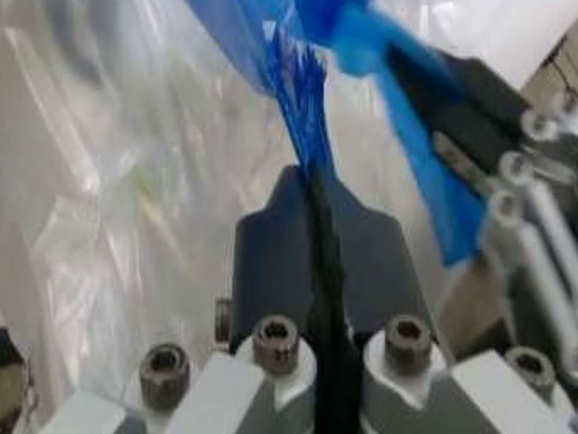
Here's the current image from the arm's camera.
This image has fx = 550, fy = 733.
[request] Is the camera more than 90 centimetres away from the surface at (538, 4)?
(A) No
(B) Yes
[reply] A
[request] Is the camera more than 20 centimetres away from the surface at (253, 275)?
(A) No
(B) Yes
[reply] A
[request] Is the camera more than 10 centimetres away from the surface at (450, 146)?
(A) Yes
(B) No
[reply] A
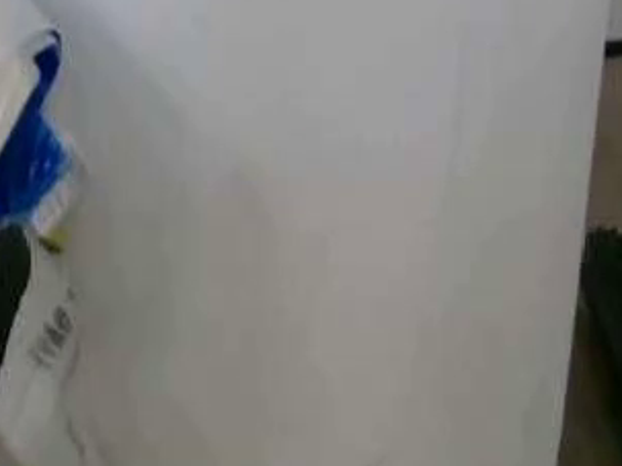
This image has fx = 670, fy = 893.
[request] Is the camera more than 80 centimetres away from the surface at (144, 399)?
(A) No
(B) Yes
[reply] A
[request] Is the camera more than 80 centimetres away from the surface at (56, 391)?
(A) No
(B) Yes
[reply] A
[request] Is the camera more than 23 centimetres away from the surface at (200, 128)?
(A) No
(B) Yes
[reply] B
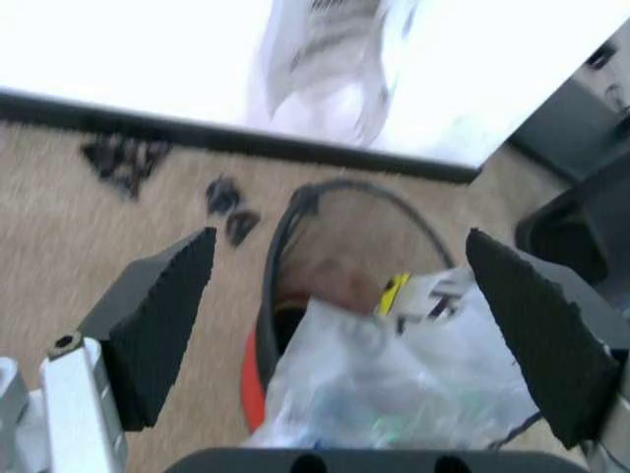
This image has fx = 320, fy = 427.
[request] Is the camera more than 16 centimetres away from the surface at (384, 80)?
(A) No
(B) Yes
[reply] B
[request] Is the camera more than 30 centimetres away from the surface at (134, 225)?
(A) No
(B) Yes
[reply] B
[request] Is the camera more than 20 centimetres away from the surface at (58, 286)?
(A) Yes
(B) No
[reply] A
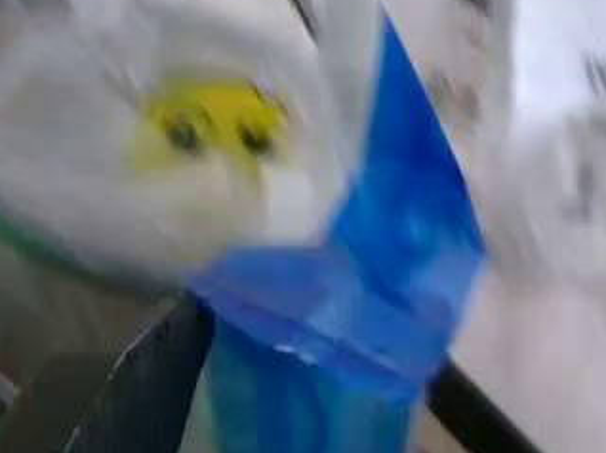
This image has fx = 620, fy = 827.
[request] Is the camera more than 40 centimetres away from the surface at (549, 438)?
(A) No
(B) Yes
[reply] B
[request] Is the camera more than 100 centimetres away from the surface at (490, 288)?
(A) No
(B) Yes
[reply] A
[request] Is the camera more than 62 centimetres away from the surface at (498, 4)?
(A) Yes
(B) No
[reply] B
